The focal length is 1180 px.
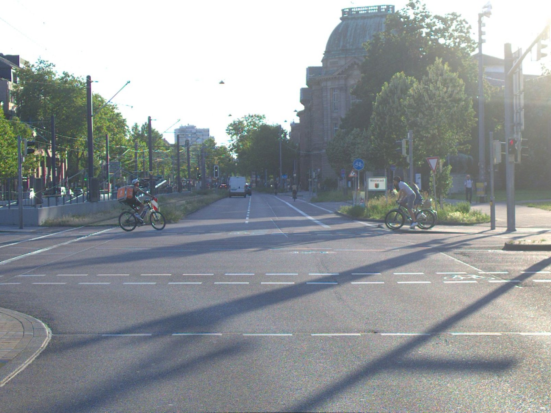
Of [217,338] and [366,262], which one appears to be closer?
[217,338]

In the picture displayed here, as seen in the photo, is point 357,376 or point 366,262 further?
point 366,262

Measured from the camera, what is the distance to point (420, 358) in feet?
35.0

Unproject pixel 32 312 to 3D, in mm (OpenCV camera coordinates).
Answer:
(-2955, 1277, 14345)

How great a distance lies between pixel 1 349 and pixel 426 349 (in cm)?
397

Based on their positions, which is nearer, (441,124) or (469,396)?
(469,396)

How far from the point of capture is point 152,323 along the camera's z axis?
13.0 meters

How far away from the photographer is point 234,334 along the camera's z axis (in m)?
12.1

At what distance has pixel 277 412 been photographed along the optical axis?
7967mm

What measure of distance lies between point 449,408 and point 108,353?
12.6 feet

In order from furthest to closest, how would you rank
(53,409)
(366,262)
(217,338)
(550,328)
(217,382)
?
(366,262)
(550,328)
(217,338)
(217,382)
(53,409)

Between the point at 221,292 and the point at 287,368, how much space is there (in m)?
7.01

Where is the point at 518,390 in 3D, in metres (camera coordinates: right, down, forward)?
(1.83, 1.38, 8.89)

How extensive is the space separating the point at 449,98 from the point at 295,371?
4645 cm

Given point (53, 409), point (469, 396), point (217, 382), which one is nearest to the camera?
point (53, 409)

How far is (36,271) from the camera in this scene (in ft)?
69.2

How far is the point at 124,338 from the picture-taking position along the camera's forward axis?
11794 millimetres

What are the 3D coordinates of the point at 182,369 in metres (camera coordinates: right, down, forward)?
(-0.78, 1.35, 9.87)

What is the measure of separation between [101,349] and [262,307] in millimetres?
4095

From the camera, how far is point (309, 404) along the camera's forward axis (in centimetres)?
821

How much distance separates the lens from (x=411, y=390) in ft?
29.0

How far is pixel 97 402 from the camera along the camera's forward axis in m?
8.44

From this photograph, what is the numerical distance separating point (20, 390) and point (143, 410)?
4.31 feet
